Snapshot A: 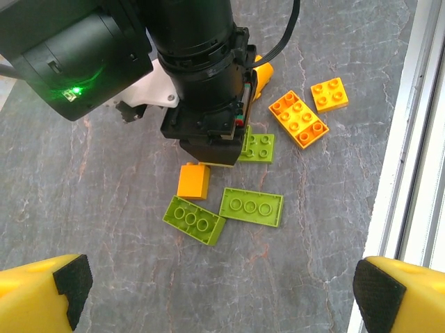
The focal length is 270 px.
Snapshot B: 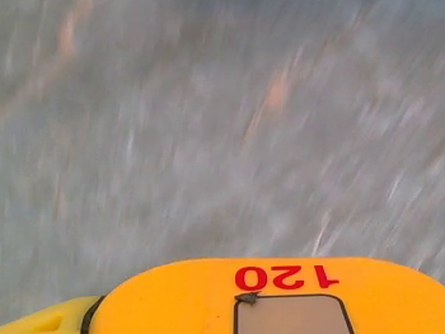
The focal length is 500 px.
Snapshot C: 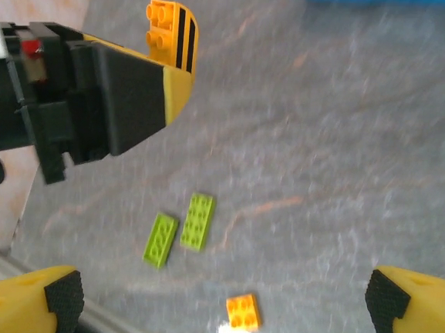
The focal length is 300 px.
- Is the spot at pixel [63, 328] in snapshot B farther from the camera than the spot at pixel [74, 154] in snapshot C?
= no
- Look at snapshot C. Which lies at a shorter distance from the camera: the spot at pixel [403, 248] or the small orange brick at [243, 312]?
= spot at pixel [403, 248]
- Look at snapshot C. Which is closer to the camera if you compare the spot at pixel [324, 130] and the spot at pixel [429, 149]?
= spot at pixel [429, 149]
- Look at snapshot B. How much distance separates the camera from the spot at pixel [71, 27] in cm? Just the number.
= 26.4
